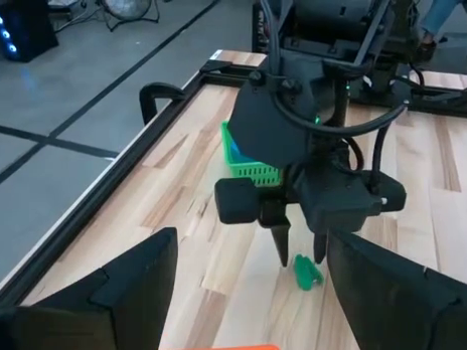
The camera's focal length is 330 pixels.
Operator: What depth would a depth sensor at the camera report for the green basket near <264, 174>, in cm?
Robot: approximately 47cm
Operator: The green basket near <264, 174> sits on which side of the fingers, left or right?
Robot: right
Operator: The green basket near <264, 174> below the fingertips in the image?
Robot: no
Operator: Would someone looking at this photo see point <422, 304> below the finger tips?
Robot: yes
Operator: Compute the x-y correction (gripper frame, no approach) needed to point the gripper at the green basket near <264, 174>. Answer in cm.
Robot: right 5cm, down 9cm
